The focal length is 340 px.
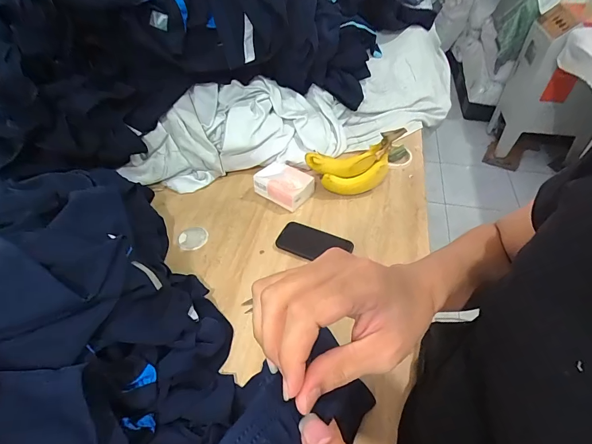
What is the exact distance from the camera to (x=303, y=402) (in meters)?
0.20

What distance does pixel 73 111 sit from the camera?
698 mm

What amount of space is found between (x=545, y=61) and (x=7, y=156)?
2.27 m

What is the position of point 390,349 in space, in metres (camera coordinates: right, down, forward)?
(0.062, 0.083, 0.221)

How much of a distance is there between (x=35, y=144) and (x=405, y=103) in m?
0.99

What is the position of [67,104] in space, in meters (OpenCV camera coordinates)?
(-0.464, -0.240, 0.685)

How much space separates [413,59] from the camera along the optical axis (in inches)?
44.09

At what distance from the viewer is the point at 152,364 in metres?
0.47

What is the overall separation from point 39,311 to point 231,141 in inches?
21.78

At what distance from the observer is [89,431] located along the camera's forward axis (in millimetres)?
367

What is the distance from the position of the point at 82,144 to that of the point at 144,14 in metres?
0.31

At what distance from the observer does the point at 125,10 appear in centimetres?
69.3

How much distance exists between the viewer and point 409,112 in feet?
3.48

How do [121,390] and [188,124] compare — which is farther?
[188,124]

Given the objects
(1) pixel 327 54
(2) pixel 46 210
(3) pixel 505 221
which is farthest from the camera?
(1) pixel 327 54

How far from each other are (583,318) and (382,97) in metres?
0.94

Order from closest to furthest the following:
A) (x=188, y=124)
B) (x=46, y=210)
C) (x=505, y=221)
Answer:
1. (x=505, y=221)
2. (x=46, y=210)
3. (x=188, y=124)

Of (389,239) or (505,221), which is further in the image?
(389,239)

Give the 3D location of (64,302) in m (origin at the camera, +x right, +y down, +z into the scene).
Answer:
(-0.269, 0.093, 0.392)

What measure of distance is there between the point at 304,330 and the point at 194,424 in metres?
0.38

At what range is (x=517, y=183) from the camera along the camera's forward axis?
2079mm

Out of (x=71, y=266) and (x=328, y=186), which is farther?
(x=328, y=186)

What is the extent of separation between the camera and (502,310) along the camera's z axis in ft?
0.95
